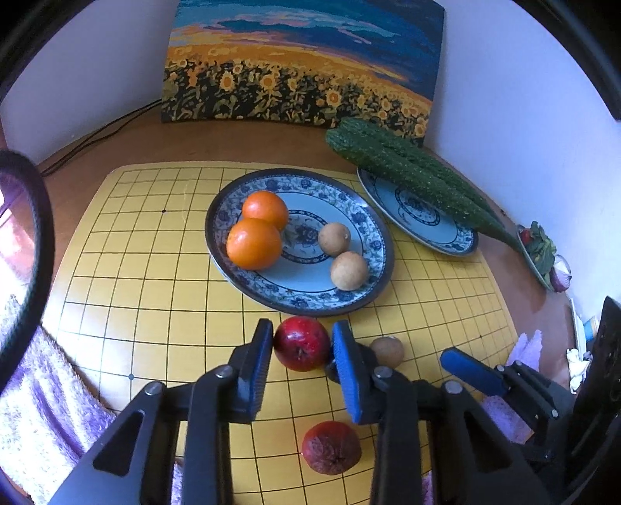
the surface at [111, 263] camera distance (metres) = 0.137
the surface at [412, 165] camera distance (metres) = 0.222
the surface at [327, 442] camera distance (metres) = 0.088
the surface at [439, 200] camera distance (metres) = 0.224
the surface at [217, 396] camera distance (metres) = 0.065
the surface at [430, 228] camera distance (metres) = 0.239
